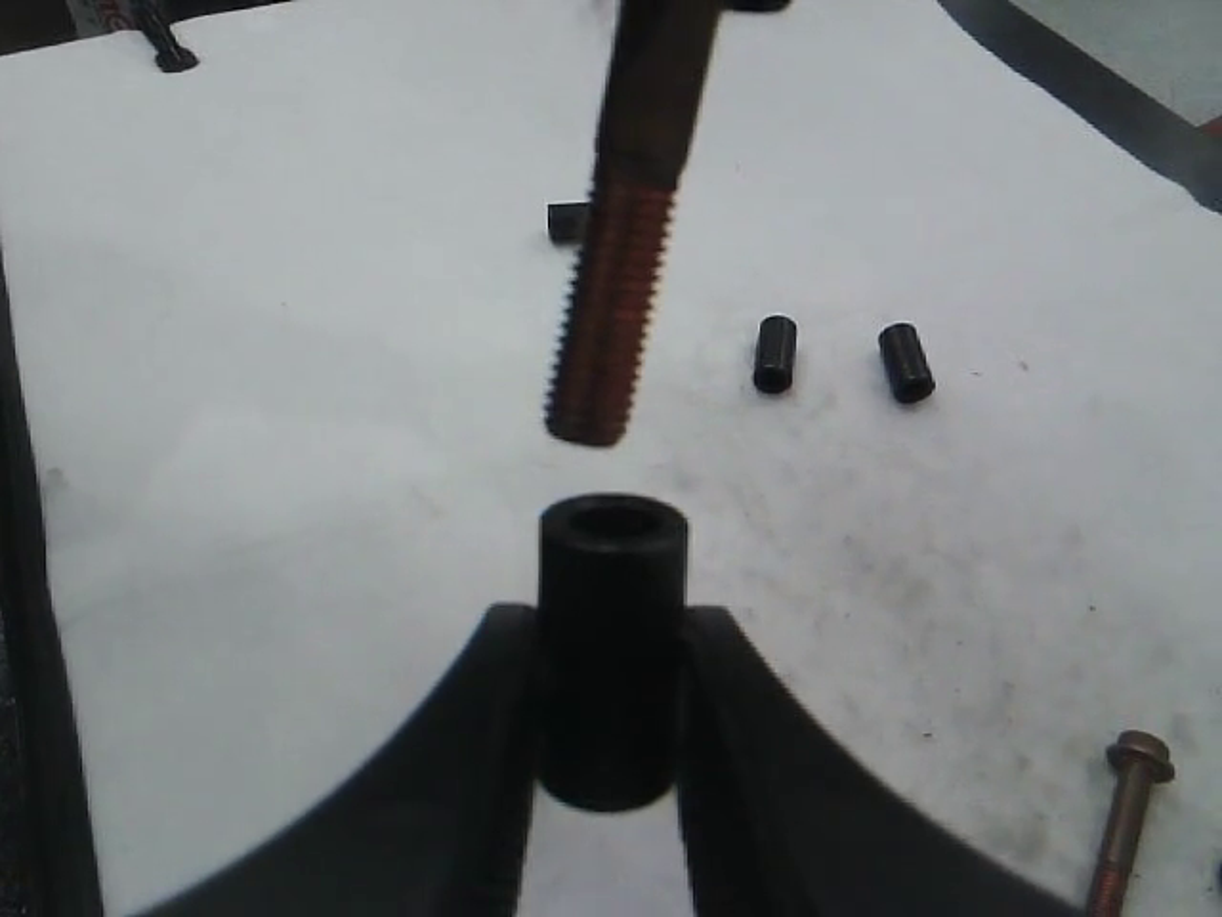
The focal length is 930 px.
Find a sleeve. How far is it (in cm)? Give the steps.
Position in the image: (611, 640)
Edge pixels: (606, 811), (614, 494)
Size in the image = √((614 - 606)² + (811 - 494)²) = 317 px
Real size ≈ 3.7 cm
Depth = focal length · real size / size in the image = 930 · 3.7 / 317 = 10.9 cm
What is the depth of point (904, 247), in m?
0.486
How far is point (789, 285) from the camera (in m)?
0.465
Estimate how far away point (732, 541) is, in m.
0.367
